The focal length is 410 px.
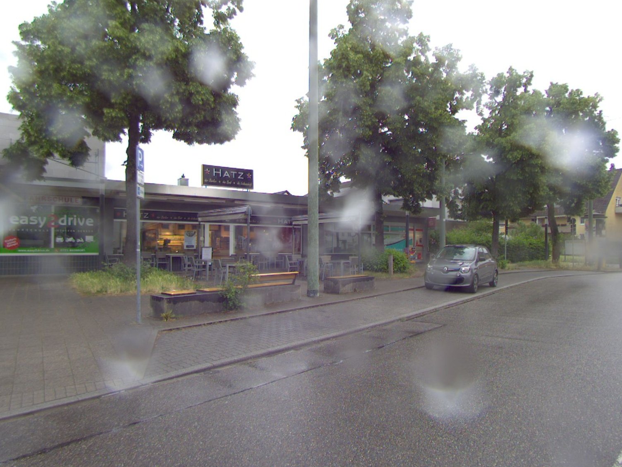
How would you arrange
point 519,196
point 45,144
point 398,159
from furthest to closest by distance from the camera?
point 519,196 → point 398,159 → point 45,144

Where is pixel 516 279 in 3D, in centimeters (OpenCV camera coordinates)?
(847, 185, 1745)

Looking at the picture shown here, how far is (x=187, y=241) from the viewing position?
805 inches

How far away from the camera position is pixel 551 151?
22.9 meters

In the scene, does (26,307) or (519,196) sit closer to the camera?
(26,307)

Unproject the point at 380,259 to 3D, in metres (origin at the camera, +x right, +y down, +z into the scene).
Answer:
(3.25, 1.16, 19.40)

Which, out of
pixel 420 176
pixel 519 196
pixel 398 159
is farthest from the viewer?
pixel 519 196

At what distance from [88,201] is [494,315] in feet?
54.6

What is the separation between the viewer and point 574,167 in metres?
27.6

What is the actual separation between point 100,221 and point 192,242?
4.45 m

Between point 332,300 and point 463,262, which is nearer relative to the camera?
point 332,300

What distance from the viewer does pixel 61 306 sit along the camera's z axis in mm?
8688

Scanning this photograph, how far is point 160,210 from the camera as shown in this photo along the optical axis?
19.5m

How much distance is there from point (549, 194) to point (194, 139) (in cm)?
2335

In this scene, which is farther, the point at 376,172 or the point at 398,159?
the point at 398,159

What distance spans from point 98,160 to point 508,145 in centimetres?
2114

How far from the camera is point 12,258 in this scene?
630 inches

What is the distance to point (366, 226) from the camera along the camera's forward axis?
2779 cm

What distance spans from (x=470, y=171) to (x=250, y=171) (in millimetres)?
12821

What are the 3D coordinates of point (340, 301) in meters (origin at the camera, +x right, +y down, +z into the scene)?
(0.74, 1.68, 10.48)

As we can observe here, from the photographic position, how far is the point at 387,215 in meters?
28.5

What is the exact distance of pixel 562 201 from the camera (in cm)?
3151

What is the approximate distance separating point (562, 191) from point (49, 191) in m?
32.1
